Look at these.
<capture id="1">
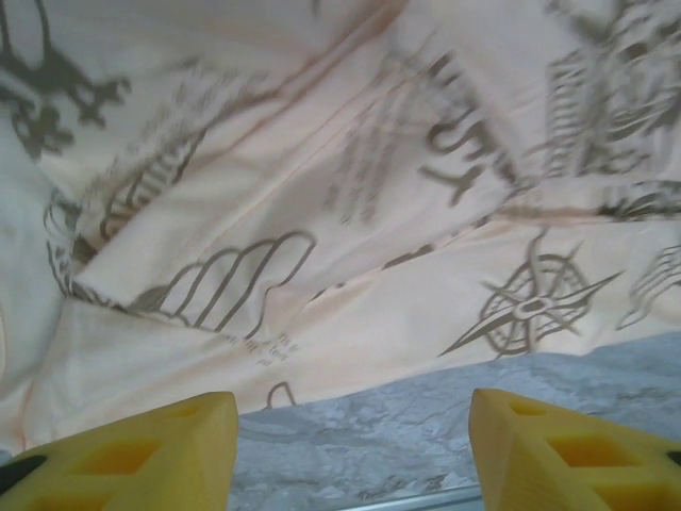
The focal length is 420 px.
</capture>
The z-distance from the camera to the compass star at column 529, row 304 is 9.8 inches.
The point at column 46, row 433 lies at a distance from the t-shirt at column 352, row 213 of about 6.4 inches.
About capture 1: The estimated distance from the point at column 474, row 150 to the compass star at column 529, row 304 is 4.7 inches.
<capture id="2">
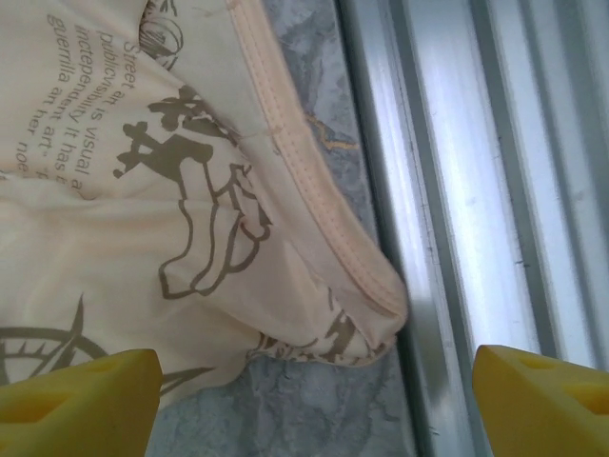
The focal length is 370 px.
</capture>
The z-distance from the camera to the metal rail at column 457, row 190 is 5.0 inches.
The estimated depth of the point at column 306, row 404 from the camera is 4.9 inches.
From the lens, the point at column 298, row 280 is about 4.9 inches away.
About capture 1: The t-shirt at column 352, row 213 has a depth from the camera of 6.6 inches.
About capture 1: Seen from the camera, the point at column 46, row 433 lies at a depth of 7.0 inches.
